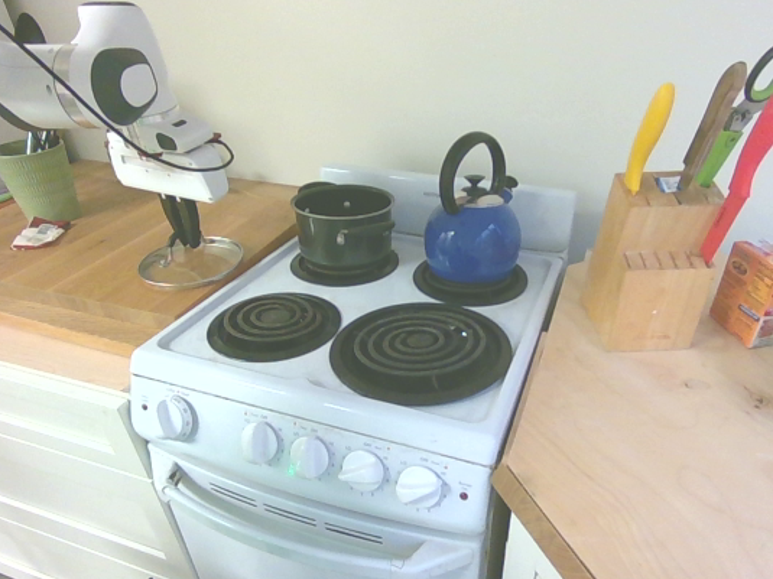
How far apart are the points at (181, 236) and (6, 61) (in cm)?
31.5
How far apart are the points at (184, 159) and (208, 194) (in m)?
0.055
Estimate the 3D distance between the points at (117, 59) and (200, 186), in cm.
18.8
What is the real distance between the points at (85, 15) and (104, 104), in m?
0.124
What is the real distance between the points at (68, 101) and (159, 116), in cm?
12.7
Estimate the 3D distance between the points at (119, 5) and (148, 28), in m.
0.042
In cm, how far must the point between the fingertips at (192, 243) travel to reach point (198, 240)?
1.4
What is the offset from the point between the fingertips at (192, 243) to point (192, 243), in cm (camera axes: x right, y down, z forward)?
0.7, 0.3, -1.7
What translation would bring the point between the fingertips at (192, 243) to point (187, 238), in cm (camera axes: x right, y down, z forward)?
-0.1, -0.4, -2.0
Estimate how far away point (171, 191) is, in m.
0.846
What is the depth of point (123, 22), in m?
0.696
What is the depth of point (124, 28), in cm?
69.7
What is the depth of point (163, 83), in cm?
76.8
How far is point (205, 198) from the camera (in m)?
0.821
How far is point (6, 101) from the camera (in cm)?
66.7
